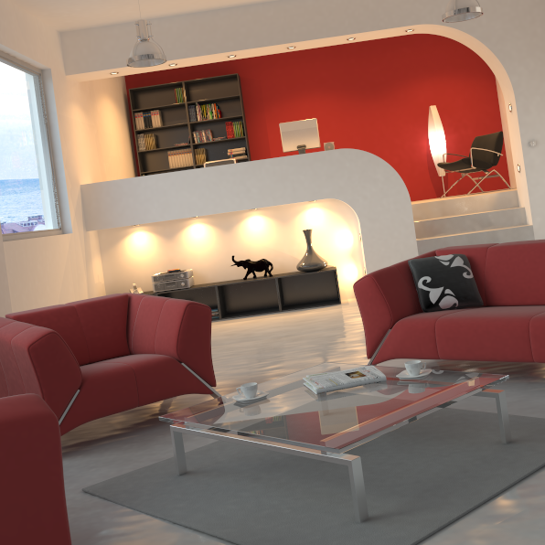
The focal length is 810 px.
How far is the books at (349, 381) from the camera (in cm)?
390.2
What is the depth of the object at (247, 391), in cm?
381.7
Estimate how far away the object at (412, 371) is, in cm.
382.0
